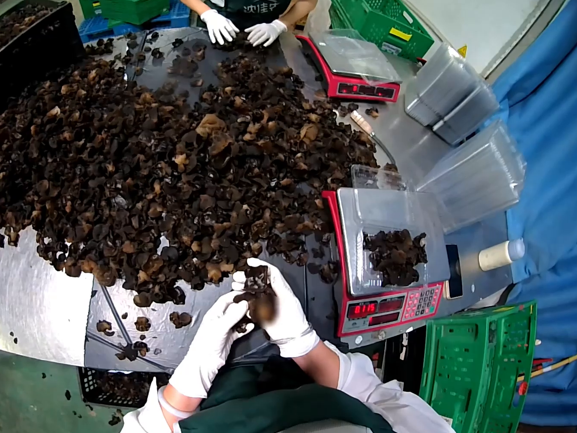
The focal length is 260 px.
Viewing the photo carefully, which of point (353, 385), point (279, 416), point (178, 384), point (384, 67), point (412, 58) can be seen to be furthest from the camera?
point (412, 58)

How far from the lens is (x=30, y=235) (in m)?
0.414

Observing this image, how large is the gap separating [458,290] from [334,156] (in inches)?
22.59

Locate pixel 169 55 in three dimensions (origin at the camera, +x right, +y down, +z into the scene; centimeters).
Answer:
(-36.9, -54.5, 69.7)

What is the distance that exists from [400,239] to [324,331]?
0.263m

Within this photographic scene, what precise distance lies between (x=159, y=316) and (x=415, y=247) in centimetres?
54.1

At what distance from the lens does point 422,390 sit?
21.37 inches

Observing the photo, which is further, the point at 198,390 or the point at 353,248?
the point at 353,248

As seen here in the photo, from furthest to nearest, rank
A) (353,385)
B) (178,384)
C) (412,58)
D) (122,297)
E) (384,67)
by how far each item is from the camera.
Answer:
(412,58), (384,67), (122,297), (353,385), (178,384)

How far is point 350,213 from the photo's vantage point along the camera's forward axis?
53.0 centimetres

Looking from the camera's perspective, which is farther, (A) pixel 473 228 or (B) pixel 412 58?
(B) pixel 412 58

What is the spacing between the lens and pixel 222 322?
359 mm

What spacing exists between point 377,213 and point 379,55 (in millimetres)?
643

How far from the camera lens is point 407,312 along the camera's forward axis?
0.556 m

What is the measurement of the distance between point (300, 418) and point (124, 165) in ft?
1.869

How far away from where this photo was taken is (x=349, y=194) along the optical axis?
53.8cm

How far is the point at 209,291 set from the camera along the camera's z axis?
0.510m

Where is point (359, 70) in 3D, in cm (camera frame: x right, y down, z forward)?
(25.0, -47.1, 74.8)

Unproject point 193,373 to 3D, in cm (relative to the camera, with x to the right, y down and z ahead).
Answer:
(-12.8, 22.6, 31.2)

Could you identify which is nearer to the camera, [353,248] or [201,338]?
[201,338]

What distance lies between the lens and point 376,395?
0.321 meters

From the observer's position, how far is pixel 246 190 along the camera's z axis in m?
0.553

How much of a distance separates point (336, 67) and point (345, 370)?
778 mm
